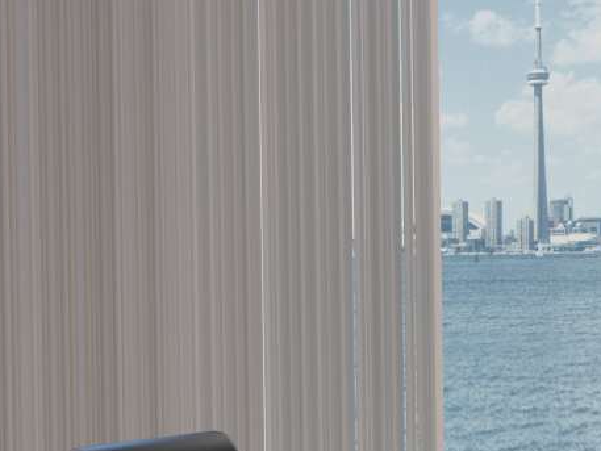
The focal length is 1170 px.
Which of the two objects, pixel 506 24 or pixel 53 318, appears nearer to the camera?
pixel 53 318

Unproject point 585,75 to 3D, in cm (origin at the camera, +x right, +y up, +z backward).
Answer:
(779, 412, -3144)

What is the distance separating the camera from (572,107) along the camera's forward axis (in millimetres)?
31561

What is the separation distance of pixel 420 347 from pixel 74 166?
86 centimetres

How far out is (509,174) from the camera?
1269 inches

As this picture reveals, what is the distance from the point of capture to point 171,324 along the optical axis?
261 centimetres

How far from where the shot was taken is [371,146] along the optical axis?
267 centimetres

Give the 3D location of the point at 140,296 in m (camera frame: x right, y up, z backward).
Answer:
(-0.34, -0.16, -2.59)

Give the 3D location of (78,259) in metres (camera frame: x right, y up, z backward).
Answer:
(-0.47, -0.07, -2.59)

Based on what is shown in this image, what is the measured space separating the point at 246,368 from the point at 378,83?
0.71 m

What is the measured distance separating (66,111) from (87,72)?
0.31 feet

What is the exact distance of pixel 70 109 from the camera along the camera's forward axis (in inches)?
102

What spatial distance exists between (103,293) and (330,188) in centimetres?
55

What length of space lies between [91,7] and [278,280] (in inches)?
28.0

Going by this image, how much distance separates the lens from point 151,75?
262 centimetres

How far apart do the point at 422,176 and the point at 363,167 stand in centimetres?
14

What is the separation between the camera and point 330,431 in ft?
8.61

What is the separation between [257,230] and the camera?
265 centimetres

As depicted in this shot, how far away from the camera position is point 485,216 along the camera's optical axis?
3246 centimetres

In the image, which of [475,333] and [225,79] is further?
[475,333]

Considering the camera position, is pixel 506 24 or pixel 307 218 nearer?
pixel 307 218
